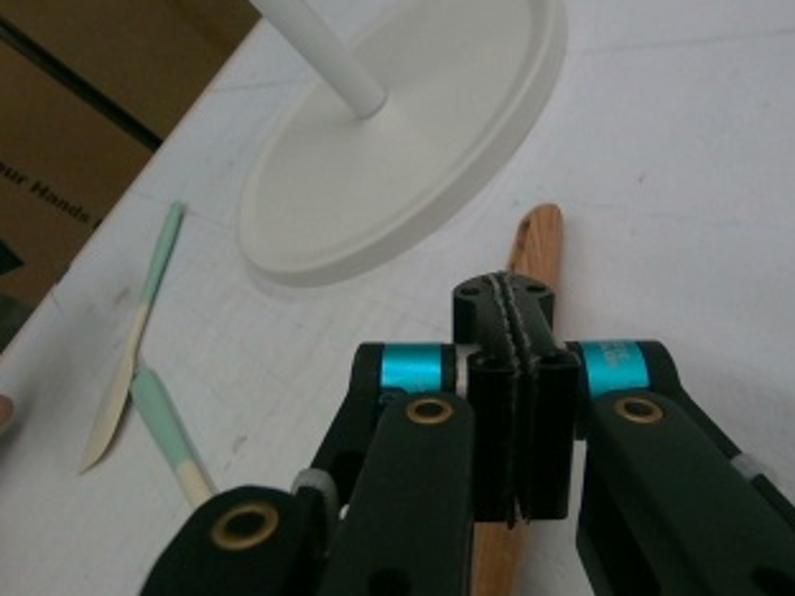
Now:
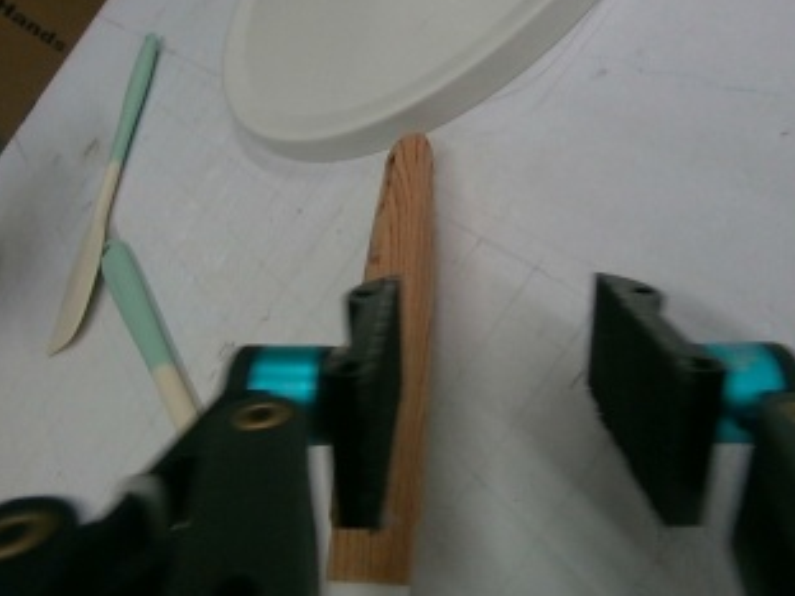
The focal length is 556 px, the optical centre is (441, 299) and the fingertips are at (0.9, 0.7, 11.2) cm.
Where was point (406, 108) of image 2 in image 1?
[379, 238]
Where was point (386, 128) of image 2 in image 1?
[366, 255]
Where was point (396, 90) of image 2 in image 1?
[372, 226]
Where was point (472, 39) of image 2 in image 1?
[426, 186]
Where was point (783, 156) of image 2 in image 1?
[632, 248]
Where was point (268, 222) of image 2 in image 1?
[274, 338]
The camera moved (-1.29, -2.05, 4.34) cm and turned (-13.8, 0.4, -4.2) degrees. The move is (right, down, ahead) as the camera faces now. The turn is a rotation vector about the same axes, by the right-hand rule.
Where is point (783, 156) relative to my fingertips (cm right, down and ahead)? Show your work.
Match in image 1: (632, 248)
Lens distortion: small
Without the rotation = (632, 248) rotated by (13.8, -0.4, 4.2) degrees = (646, 123)
Parallax in x = 646 - 783 = -137 px
Pixels from centre = 646 - 441 = 205 px
Depth = (focal length × move right - pixels from centre × move ahead) / parallax = (556 × (-1.29) - 205 × 4.34) / (-137) = (-717.24 - 889.7) / (-137) = -1606.94 / (-137) = 11.7 cm
Right of the camera = (x - centre x) × depth / focal length = (783 - 441) × 11.7 / 556 = 7.2 cm
Down from the camera = (y - centre y) × depth / focal length = (156 - 299) × 11.7 / 556 = -3.0 cm
Offset = (right, down, depth) - fingertips = (7.2, -3.0, 11.7) - (0.9, 0.7, 11.2) = (6.3, -3.7, 0.5) cm
Would the fingertips close on that exact spot? no
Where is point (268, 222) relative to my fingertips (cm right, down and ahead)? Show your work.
Match in image 1: (274, 338)
Lens distortion: small
Without the rotation = (274, 338) rotated by (13.8, -0.4, 4.2) degrees = (270, 190)
Parallax in y = 190 - 222 = -32 px
Pixels from centre = 190 - 299 = -109 px
Depth = (focal length × move down - pixels from centre × move ahead) / parallax = (556 × (-2.05) - (-109) × 4.34) / (-32) = (-1139.8 - (-473.06)) / (-32) = -666.74 / (-32) = 20.8 cm
Right of the camera = (x - centre x) × depth / focal length = (268 - 441) × 20.8 / 556 = -6.5 cm
Down from the camera = (y - centre y) × depth / focal length = (222 - 299) × 20.8 / 556 = -2.9 cm
Offset = (right, down, depth) - fingertips = (-6.5, -2.9, 20.8) - (0.9, 0.7, 11.2) = (-7.4, -3.6, 9.6) cm
Would the fingertips close on that exact spot? no
